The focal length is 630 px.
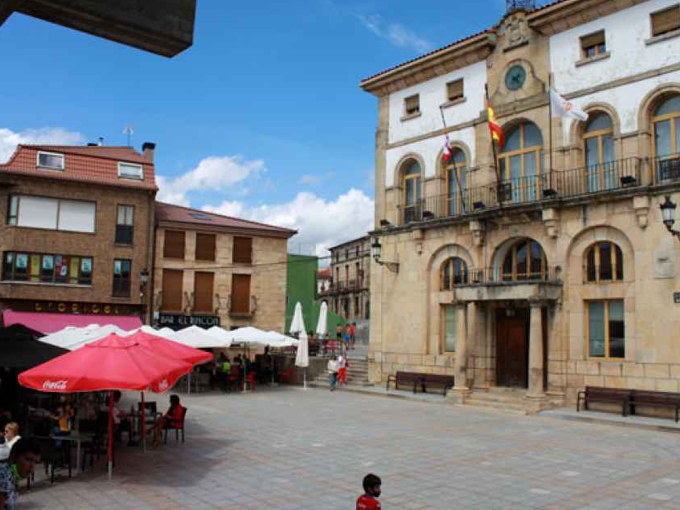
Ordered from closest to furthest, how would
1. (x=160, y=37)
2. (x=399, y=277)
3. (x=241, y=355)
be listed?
(x=160, y=37) → (x=399, y=277) → (x=241, y=355)

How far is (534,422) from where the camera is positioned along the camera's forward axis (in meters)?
16.9

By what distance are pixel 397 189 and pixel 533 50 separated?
721 cm

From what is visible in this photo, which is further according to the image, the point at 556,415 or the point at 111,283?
the point at 111,283

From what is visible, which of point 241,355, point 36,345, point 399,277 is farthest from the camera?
point 241,355

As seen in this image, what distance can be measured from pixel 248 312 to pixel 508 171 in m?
19.0

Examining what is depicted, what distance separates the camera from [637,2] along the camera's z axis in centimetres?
1898

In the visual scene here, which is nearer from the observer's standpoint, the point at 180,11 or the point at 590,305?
the point at 180,11

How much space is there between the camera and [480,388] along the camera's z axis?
21753mm

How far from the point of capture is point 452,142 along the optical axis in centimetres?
2379

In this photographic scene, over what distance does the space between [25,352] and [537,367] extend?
1388cm

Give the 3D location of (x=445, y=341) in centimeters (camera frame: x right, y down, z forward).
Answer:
(390, 320, 2343)

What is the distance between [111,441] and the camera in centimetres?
1051

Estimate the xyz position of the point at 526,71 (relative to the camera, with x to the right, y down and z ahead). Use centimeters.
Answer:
(635, -626, 2172)

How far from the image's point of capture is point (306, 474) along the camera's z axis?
34.1 ft

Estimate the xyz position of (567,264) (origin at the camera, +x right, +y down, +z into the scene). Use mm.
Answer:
(7047, 291, 19778)

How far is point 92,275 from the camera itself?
31847 mm

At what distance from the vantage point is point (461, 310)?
21.5 meters

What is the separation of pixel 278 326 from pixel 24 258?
545 inches

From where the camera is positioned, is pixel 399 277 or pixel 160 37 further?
pixel 399 277

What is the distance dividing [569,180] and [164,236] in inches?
869

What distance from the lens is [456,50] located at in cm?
2344

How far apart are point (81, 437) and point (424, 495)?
6.17 meters
